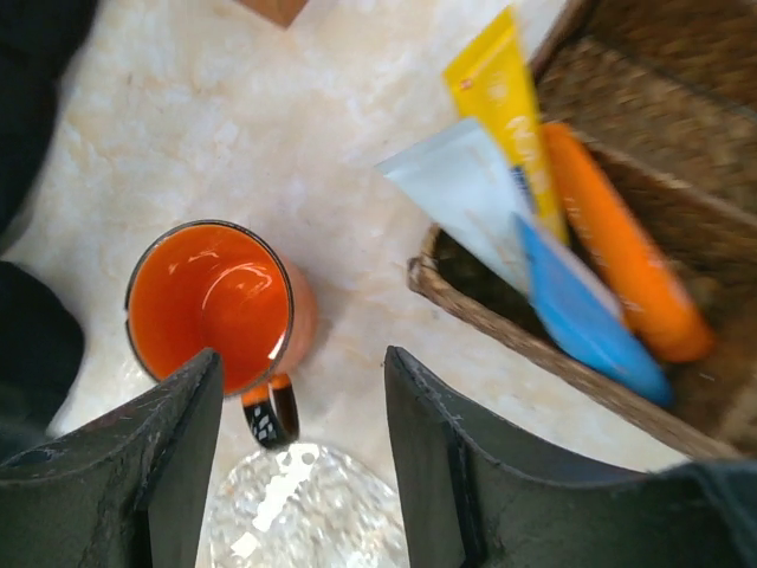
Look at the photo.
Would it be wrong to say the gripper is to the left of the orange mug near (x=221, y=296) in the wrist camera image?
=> yes
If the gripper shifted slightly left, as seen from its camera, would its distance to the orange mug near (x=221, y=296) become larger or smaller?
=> smaller
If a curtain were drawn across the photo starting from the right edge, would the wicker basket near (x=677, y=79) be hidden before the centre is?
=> yes
